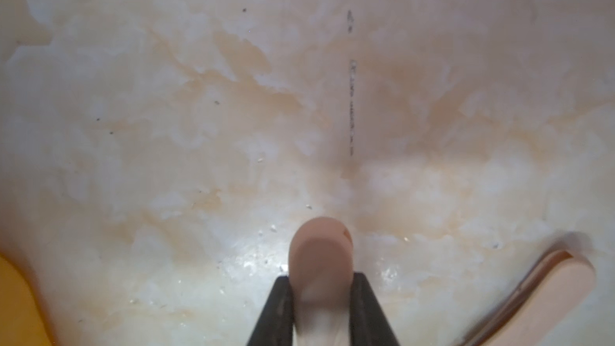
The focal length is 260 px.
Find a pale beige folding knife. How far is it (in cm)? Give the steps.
Position in the image: (560, 280)
Edges: (501, 306), (536, 342)
Size in the image = sqrt((536 - 501)^2 + (342 - 306)^2) = 50 px
Physical size: about 2.7 cm
Distance = focal length * physical size / size in the image = 260 * 2.7 / 50 = 14.0 cm
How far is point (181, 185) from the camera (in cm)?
14.1
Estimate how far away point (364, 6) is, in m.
0.117
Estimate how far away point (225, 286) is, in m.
0.153
